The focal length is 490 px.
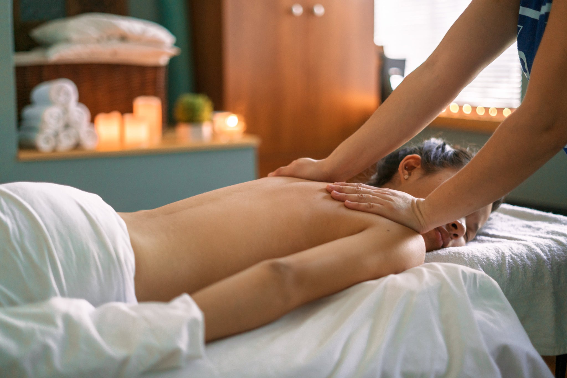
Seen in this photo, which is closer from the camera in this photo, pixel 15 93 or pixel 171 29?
pixel 15 93

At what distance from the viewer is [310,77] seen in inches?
121

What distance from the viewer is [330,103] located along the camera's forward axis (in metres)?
3.18

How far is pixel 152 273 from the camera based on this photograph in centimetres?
89

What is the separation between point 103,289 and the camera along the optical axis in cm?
83

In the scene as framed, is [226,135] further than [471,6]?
Yes

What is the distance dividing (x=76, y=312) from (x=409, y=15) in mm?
3241

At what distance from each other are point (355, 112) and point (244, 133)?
2.60ft

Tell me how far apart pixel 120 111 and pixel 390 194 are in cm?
193

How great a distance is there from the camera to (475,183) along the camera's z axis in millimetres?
926

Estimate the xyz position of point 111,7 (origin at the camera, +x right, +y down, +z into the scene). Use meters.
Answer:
(-1.01, -1.07, 2.89)

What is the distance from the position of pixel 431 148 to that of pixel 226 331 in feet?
2.68

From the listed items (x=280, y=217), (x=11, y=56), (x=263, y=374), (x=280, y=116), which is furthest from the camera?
(x=280, y=116)

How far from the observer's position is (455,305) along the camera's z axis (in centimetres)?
87

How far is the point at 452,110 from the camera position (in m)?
3.14

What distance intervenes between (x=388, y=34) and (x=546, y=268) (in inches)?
108

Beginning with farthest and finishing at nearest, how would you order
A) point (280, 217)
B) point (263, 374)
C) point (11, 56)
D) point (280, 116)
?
point (280, 116)
point (11, 56)
point (280, 217)
point (263, 374)

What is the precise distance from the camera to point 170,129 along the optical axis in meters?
3.10

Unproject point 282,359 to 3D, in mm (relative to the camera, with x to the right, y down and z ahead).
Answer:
(-1, 253, 727)

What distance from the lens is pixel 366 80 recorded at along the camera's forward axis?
328 cm

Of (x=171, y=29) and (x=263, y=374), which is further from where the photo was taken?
(x=171, y=29)

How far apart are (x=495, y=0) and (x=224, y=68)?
1.96 meters

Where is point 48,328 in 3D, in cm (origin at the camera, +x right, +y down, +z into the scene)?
(-31, 18, 65)
